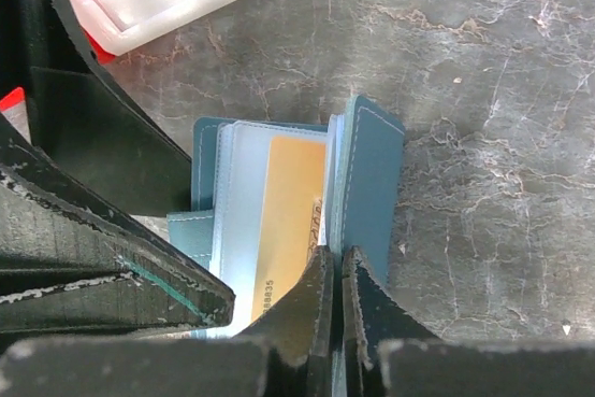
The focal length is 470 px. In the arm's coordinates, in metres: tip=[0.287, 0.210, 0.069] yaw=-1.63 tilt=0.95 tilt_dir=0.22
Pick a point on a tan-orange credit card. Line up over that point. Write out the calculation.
Tan-orange credit card: at (294, 184)
Going straight down, the gripper lands at: (389, 242)
Gap right in the image ~ -0.016 m
Gap up in the image ~ 0.023 m
Image right, in the arm's axes = (cos(yaw), sin(yaw)) = (cos(-1.63), sin(-1.63)) = (-0.059, -0.998)
Image up, in the arm's axes = (-sin(yaw), cos(yaw)) = (0.998, -0.059)
Move = gap right * image right + gap up * image up = -0.016 * (-0.059, -0.998) + 0.023 * (0.998, -0.059) = (0.024, 0.015) m
New position = tip + move = (0.287, 0.210) + (0.024, 0.015) = (0.311, 0.225) m
Length of the move = sqrt(0.024**2 + 0.015**2) = 0.028 m
Lined up before moving (within 0.02 m)? 0.028 >= 0.02, so no
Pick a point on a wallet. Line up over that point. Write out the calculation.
Wallet: at (358, 144)
Going straight down, the gripper lands at: (389, 242)
Gap right in the image ~ 0.009 m, ignoring height (the point only appears left of the landing spot because of the viewpoint)
Gap up in the image ~ 0.035 m
Image right, in the arm's axes = (cos(yaw), sin(yaw)) = (cos(-1.63), sin(-1.63)) = (-0.059, -0.998)
Image up, in the arm's axes = (-sin(yaw), cos(yaw)) = (0.998, -0.059)
Move = gap right * image right + gap up * image up = 0.009 * (-0.059, -0.998) + 0.035 * (0.998, -0.059) = (0.034, -0.011) m
New position = tip + move = (0.287, 0.210) + (0.034, -0.011) = (0.321, 0.199) m
Length of the move = sqrt(0.034**2 + (-0.011)**2) = 0.036 m
Lined up before moving (within 0.02 m)? 0.036 >= 0.02, so no
